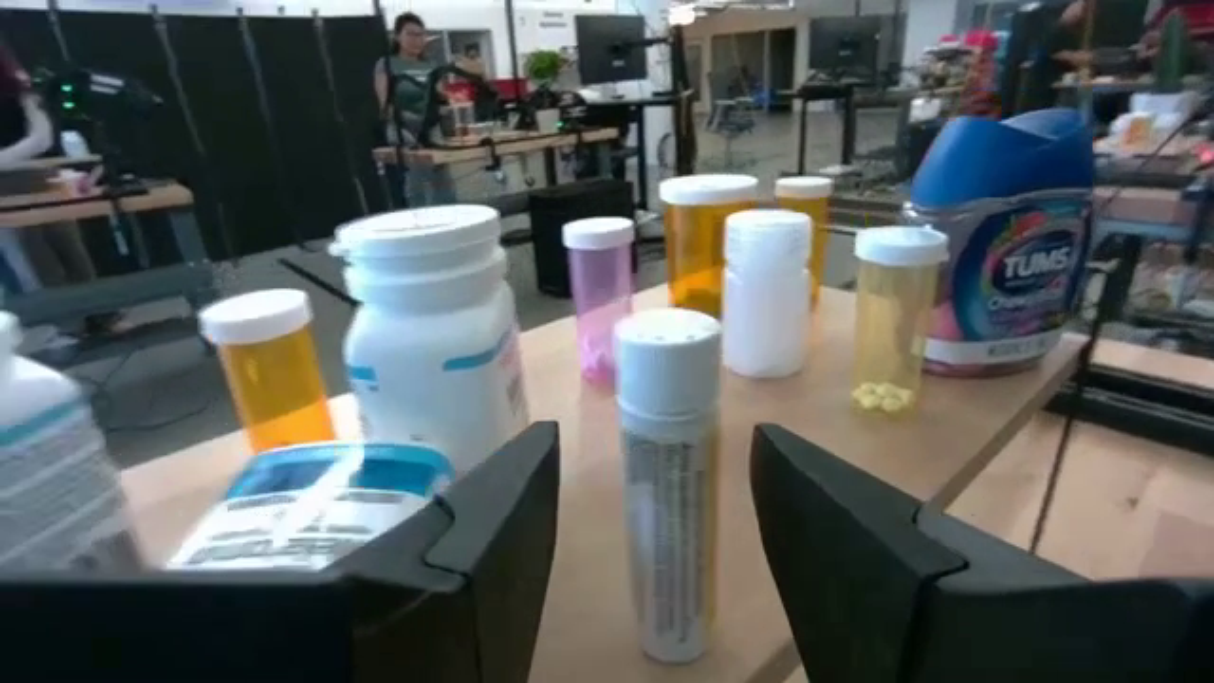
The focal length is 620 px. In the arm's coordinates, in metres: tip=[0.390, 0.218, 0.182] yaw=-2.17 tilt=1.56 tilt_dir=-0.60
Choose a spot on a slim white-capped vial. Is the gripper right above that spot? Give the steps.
Slim white-capped vial: at (668, 473)
Where the gripper would land: (667, 453)
Offset right in the image: about 0.000 m
Offset up in the image: about 0.000 m
Image right, in the arm's axes = (cos(yaw), sin(yaw)) = (cos(-2.17), sin(-2.17)) = (-0.564, -0.826)
Image up, in the arm's axes = (-sin(yaw), cos(yaw)) = (0.826, -0.564)
Move = offset right * image right + offset up * image up = 0.000 * (-0.564, -0.826) + 0.000 * (0.826, -0.564) = (0.000, 0.000) m
Target = tip + move = (0.390, 0.218) + (0.000, 0.000) = (0.390, 0.218) m
Length of the move = sqrt(0.000^2 + 0.000^2) = 0.000 m
Lined up (within 0.02 m)? 0.000 < 0.02, so yes
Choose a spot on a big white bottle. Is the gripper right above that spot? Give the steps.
Big white bottle: at (435, 342)
Where the gripper would land: (667, 453)
Offset right in the image: about -0.051 m
Offset up in the image: about 0.039 m
Image right, in the arm's axes = (cos(yaw), sin(yaw)) = (cos(-2.17), sin(-2.17)) = (-0.564, -0.826)
Image up, in the arm's axes = (-sin(yaw), cos(yaw)) = (0.826, -0.564)
Move = offset right * image right + offset up * image up = -0.051 * (-0.564, -0.826) + 0.039 * (0.826, -0.564) = (0.061, 0.020) m
Target = tip + move = (0.390, 0.218) + (0.061, 0.020) = (0.451, 0.238) m
Length of the move = sqrt(0.061^2 + 0.020^2) = 0.064 m
Lined up (within 0.02 m)? 0.064 >= 0.02, so no
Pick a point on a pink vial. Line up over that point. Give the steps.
Pink vial: at (598, 295)
Where the gripper would land: (667, 453)
Offset right in the image: about -0.016 m
Offset up in the image: about 0.137 m
Image right, in the arm's axes = (cos(yaw), sin(yaw)) = (cos(-2.17), sin(-2.17)) = (-0.564, -0.826)
Image up, in the arm's axes = (-sin(yaw), cos(yaw)) = (0.826, -0.564)
Move = offset right * image right + offset up * image up = -0.016 * (-0.564, -0.826) + 0.137 * (0.826, -0.564) = (0.122, -0.064) m
Target = tip + move = (0.390, 0.218) + (0.122, -0.064) = (0.512, 0.154) m
Length of the move = sqrt(0.122^2 + (-0.064)^2) = 0.138 m
Already lined up (within 0.02 m)? 0.138 >= 0.02, so no
